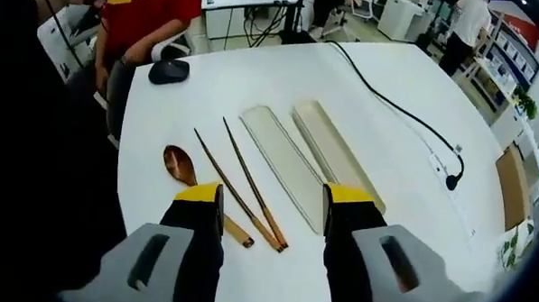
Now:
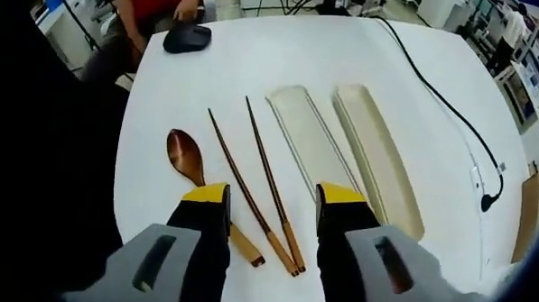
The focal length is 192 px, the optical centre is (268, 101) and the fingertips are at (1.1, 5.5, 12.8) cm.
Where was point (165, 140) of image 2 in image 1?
[162, 154]
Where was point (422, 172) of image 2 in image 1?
[378, 165]
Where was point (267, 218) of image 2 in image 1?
[250, 206]
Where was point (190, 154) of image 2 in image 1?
[184, 163]
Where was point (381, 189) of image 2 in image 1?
[341, 181]
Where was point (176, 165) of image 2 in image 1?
[173, 173]
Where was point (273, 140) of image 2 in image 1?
[247, 148]
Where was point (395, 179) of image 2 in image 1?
[352, 172]
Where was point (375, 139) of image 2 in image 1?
[330, 142]
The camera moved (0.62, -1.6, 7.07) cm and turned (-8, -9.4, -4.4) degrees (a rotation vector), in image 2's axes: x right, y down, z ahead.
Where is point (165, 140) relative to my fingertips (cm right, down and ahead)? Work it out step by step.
Match in image 1: (162, 154)
Lens distortion: too large to triangulate
Depth ≈ 22.5 cm
Right of the camera ≈ -13.7 cm
Down from the camera ≈ 5.2 cm
From the fingertips = (right, down, depth) − fingertips = (-13.7, 5.2, 22.5) − (1.1, 5.5, 12.8) = (-14.8, -0.3, 9.7) cm
Would the fingertips close on that exact spot? no
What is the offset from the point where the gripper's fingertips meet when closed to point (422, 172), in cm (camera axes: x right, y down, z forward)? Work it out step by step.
Match in image 1: (378, 165)
Lens distortion: too large to triangulate
Depth ≈ 19.8 cm
Right of the camera ≈ 22.7 cm
Down from the camera ≈ 10.5 cm
From the fingertips = (right, down, depth) − fingertips = (22.7, 10.5, 19.8) − (1.1, 5.5, 12.8) = (21.6, 5.0, 7.0) cm
Would the fingertips close on that exact spot? no
